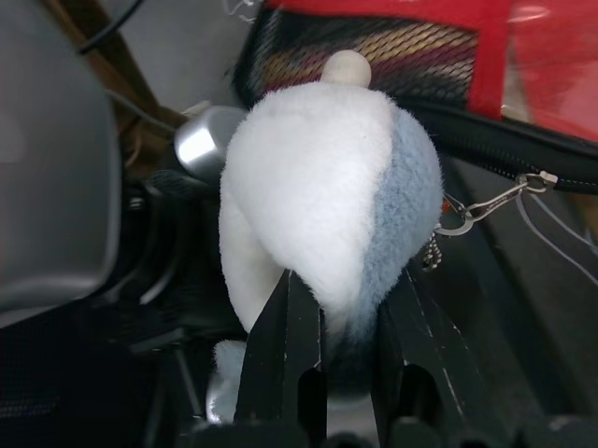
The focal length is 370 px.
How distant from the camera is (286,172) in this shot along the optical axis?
7.2cm

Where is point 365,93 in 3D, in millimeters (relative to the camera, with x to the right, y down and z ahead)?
(15, -28, 79)

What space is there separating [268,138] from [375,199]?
28mm

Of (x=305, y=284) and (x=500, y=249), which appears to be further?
(x=500, y=249)

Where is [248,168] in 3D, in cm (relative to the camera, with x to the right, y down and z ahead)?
(-1.0, -1.2, 8.1)

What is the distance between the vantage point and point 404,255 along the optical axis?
0.229ft

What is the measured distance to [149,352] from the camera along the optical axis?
0.26 meters

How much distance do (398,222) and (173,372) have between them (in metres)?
0.25

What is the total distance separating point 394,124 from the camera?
0.235ft

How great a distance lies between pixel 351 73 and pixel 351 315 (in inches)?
2.68

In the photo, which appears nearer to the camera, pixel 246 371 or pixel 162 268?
pixel 246 371

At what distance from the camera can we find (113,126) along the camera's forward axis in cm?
19.3

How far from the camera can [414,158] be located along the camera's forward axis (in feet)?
0.23

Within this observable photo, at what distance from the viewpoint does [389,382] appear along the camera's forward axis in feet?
0.21

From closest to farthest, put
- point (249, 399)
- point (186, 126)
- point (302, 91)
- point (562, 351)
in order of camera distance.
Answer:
1. point (249, 399)
2. point (302, 91)
3. point (186, 126)
4. point (562, 351)

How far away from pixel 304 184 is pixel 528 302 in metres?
0.90

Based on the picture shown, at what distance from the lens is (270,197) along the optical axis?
0.242 ft

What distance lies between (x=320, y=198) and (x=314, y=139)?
1.3cm

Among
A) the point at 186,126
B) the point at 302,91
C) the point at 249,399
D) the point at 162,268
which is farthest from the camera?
the point at 186,126

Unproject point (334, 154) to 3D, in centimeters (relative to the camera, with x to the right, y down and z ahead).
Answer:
(0.8, -1.3, 6.8)

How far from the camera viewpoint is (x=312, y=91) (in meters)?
0.08

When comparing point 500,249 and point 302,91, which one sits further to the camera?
point 500,249

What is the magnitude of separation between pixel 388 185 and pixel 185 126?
346mm
